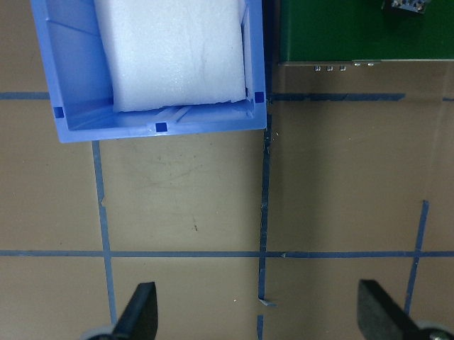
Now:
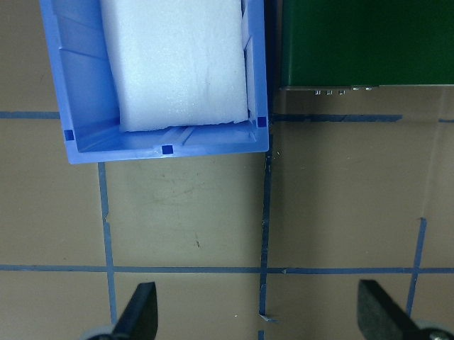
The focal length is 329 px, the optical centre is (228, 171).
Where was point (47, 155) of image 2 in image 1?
[40, 137]
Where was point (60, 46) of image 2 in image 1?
[47, 17]
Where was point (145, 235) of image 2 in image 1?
[142, 219]
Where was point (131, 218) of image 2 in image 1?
[127, 202]
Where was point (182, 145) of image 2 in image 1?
[176, 122]
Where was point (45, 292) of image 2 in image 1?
[42, 277]
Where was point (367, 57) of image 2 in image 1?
[370, 31]
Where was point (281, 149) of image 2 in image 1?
[279, 130]
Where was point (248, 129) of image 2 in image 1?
[246, 108]
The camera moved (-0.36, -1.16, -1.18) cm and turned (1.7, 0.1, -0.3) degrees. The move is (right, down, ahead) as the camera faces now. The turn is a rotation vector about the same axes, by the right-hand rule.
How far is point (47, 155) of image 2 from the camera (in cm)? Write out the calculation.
Match in image 1: (40, 137)
Lens distortion: small
Without the rotation = (40, 137) rotated by (-1.7, -0.1, 0.3) degrees = (40, 146)
Disparity in y = 146 − 155 = -9 px, too small to triangulate
Estimated depth ≈ 47.1 cm
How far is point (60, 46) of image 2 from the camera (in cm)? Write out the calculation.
Match in image 1: (47, 17)
Lens distortion: small
Without the rotation = (47, 17) rotated by (-1.7, -0.1, 0.3) degrees = (49, 28)
Disparity in y = 28 − 46 = -18 px
Pixels from centre = 28 − 171 = -143 px
Depth = (focal length × move down − pixels from centre × move ahead) ÷ disparity = (329 × (-1.16) − (-143) × (-1.18)) ÷ (-18) = (-381.64 − 168.74) ÷ (-18) = -550.38 ÷ (-18) = 30.6 cm
